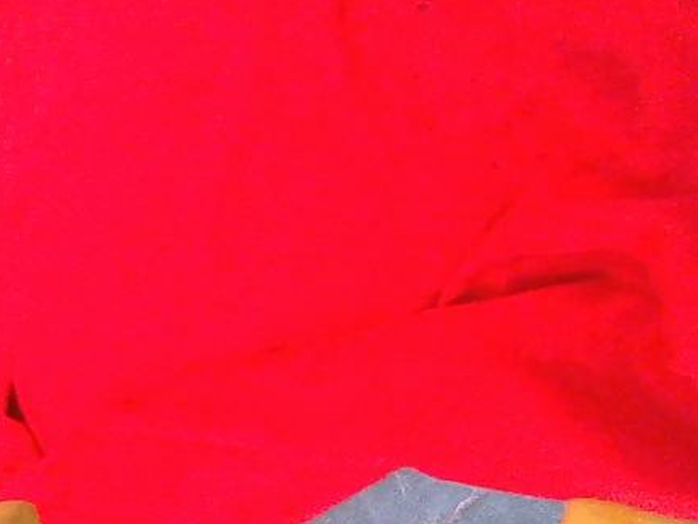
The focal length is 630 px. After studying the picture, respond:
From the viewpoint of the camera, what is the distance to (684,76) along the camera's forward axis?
0.156 m

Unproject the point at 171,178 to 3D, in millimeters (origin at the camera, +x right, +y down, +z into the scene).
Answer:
(-76, -36, 267)

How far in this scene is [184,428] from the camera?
26.7 cm

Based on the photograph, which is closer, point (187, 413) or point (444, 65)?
point (444, 65)

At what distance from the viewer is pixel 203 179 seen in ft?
0.838

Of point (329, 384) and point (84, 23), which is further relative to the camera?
point (84, 23)

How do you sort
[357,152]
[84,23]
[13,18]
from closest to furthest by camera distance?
1. [357,152]
2. [84,23]
3. [13,18]

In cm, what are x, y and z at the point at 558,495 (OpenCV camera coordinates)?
(5.9, 6.6, 17.9)

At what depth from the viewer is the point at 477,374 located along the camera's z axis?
0.188m

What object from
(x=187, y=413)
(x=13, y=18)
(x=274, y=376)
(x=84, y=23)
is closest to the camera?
(x=274, y=376)

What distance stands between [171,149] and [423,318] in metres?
0.137

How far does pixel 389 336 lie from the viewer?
8.07 inches

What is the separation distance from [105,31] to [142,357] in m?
0.152

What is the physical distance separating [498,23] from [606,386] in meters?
0.103

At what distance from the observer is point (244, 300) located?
0.807 feet

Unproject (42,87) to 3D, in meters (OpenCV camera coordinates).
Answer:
(-0.161, -0.092, 0.323)

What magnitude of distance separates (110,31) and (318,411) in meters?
0.197

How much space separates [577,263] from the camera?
172 mm

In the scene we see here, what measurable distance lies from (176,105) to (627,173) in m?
0.179

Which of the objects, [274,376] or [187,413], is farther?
[187,413]

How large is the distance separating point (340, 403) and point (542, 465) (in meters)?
0.070

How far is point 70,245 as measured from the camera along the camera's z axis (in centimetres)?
31.8

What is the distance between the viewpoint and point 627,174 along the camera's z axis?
16.1 centimetres
